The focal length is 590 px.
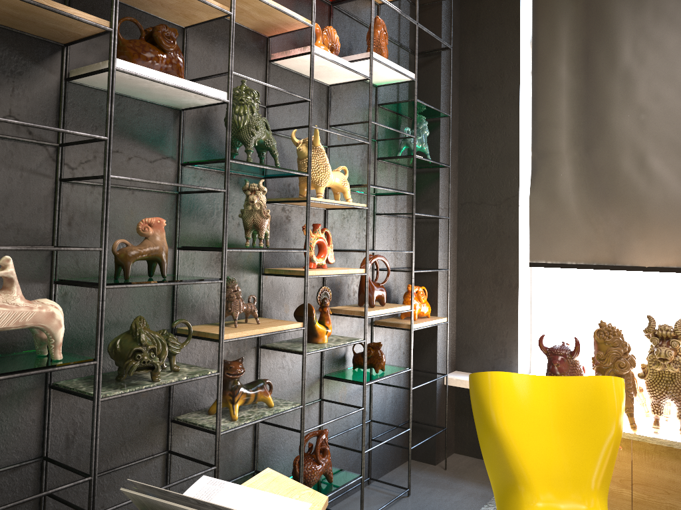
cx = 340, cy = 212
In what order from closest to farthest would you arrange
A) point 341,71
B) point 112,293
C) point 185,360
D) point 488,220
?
point 112,293, point 185,360, point 341,71, point 488,220

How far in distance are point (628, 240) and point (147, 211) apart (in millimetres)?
2765

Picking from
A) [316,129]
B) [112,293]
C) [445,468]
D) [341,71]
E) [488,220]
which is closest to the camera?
[112,293]

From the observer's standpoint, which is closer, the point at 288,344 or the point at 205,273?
the point at 205,273

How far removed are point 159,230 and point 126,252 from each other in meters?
0.16

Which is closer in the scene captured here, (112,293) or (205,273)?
(112,293)

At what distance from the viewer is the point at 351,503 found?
3.23m

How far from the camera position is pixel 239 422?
2.25m

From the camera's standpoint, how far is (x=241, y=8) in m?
2.46

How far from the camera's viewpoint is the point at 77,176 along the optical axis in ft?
6.54

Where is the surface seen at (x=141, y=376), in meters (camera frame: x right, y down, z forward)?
(-0.68, 0.57, 2.02)

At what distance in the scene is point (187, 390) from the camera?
237 centimetres

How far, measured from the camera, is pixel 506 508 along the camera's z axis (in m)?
2.40

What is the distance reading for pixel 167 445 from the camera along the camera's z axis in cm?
228

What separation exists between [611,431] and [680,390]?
0.66m

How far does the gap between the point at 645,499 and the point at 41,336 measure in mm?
2801

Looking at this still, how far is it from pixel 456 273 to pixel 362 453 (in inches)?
62.1

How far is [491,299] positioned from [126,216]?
262 centimetres

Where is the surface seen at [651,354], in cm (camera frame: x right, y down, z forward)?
(151, 69, 286)

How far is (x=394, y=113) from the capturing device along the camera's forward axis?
379 cm

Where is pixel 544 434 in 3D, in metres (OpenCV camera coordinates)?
(0.85, 0.93, 2.45)

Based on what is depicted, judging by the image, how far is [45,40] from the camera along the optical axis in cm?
190

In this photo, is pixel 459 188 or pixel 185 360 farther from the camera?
pixel 459 188
